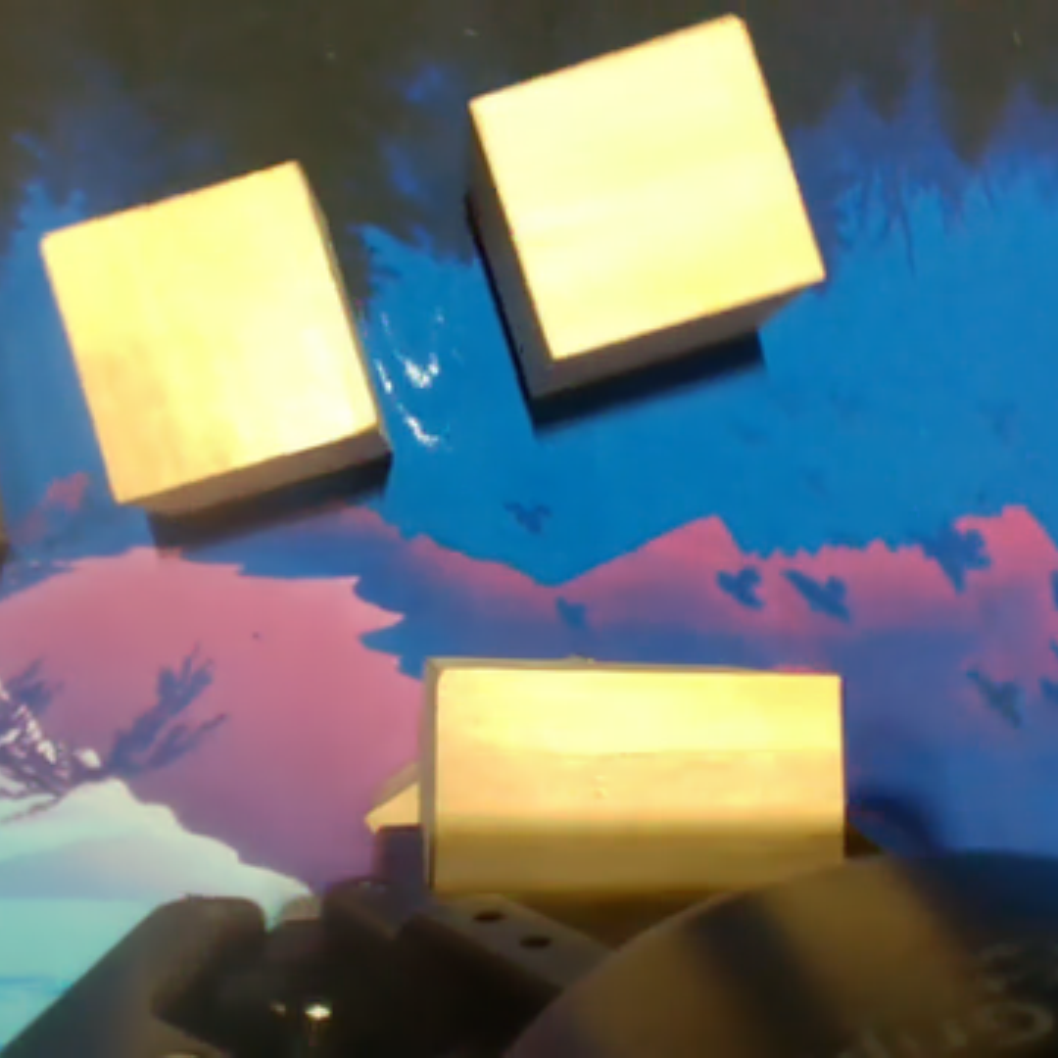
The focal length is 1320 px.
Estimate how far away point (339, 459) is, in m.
0.317
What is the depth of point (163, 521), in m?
0.338
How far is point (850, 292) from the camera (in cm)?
33.9
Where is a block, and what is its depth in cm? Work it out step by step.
Location: (218, 357)
Edge pixels: (84, 384), (349, 307)
Apparent span = √((349 - 84)² + (384 - 307)²) = 276 px
True span ≈ 5.9 cm
Depth = focal length × true span / apparent span = 1320 × 5.9 / 276 = 28.2 cm
